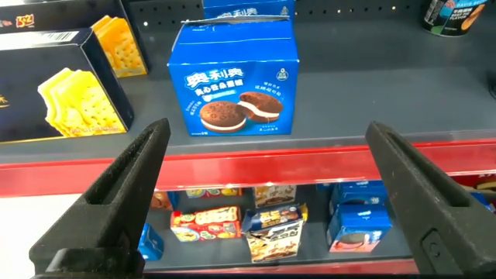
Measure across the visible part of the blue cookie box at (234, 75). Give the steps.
Actual size ≈ 11.3 cm
Edges: (171, 77), (297, 74)
Size in pixels = √((297 - 171)² + (77 - 74)²) = 126 px
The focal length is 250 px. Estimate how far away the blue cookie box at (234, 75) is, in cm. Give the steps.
Distance from the camera = focal length × actual size / size in pixels = 250 × 11.3 / 126 = 22.4 cm
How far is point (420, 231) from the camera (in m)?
0.085
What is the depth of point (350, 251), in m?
0.591
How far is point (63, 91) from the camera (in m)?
0.249
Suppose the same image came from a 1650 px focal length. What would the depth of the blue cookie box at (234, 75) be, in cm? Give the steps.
Distance from the camera = focal length × actual size / size in pixels = 1650 × 11.3 / 126 = 148.0 cm
